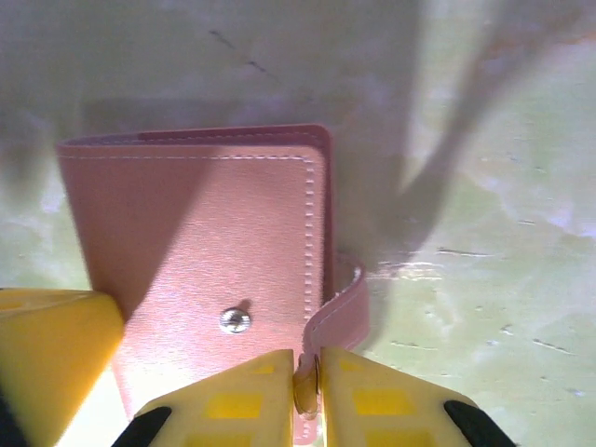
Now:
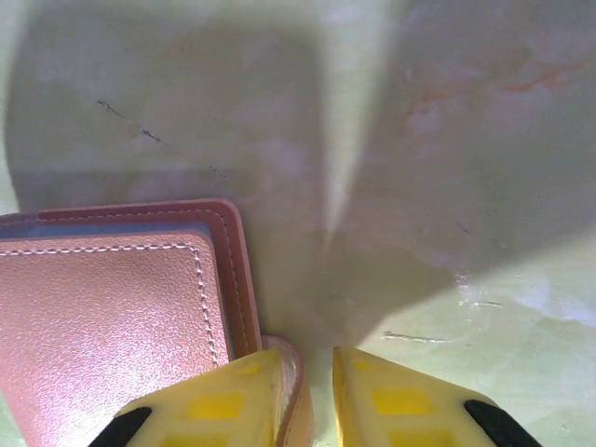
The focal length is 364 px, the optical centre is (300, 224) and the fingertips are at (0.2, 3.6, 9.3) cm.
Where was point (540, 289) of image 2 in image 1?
[566, 210]
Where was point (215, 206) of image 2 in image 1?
[313, 129]
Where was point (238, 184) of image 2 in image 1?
[330, 113]
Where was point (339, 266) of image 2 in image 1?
[409, 188]
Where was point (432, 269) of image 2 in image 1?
[484, 192]
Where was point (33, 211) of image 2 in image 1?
[133, 132]
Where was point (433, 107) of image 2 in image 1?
[502, 54]
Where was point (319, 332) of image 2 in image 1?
[384, 248]
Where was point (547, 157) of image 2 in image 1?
[583, 100]
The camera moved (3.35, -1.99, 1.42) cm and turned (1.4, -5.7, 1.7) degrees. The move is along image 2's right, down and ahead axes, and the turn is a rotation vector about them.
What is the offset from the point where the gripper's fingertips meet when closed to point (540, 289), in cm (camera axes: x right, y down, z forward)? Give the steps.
Same point in image 1: (566, 210)
Lens distortion: small
Corrected for the turn = (566, 210) rotated by (-1.4, 5.7, -1.7) degrees = (625, 209)
Parallax in x = 625 - 540 = 85 px
Pixels from centre = 625 - 300 = 325 px
Depth = (focal length * move right - pixels from centre * move ahead) / parallax = (364 * 3.35 - 325 * 1.42) / 85 = (1219.4 - 461.5) / 85 = 757.9 / 85 = 8.9 cm
Right of the camera = (x - centre x) * depth / focal length = (540 - 300) * 8.9 / 364 = 5.9 cm
Down from the camera = (y - centre y) * depth / focal length = (289 - 224) * 8.9 / 364 = 1.6 cm
Offset = (right, down, depth) - fingertips = (5.9, 1.6, 8.9) - (0.2, 3.6, 9.3) = (5.7, -2.0, -0.4) cm
Would the fingertips close on that exact spot? no
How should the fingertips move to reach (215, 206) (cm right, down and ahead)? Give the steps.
Same point in image 1: (313, 129)
Lens distortion: small
Corrected for the turn = (313, 129) rotated by (-1.4, 5.7, -1.7) degrees = (347, 137)
Parallax in x = 347 - 215 = 132 px
Pixels from centre = 347 - 300 = 47 px
Depth = (focal length * move right - pixels from centre * move ahead) / parallax = (364 * 3.35 - 47 * 1.42) / 132 = (1219.4 - 66.74) / 132 = 1152.66 / 132 = 8.7 cm
Right of the camera = (x - centre x) * depth / focal length = (215 - 300) * 8.7 / 364 = -2.0 cm
Down from the camera = (y - centre y) * depth / focal length = (206 - 224) * 8.7 / 364 = -0.4 cm
Offset = (right, down, depth) - fingertips = (-2.0, -0.4, 8.7) - (0.2, 3.6, 9.3) = (-2.2, -4.0, -0.6) cm
Would the fingertips close on that exact spot? no
